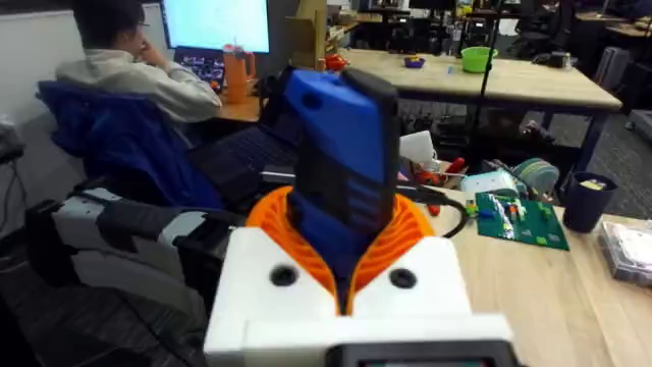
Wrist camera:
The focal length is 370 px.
camera-to-point at (488,163) distance: 1.08 metres
the point at (160,132)/the point at (299,21) farther from lens: The point at (299,21)
the point at (422,140) depth from viewpoint: 1.12 metres
the point at (15,297) vs the point at (603,72) nearer: The point at (15,297)
the point at (422,140) to the point at (299,21) dist: 1.45 metres
the point at (584,107) observed depth: 1.89 metres
spatial distance the point at (160,132) to the point at (603,72): 4.89 metres
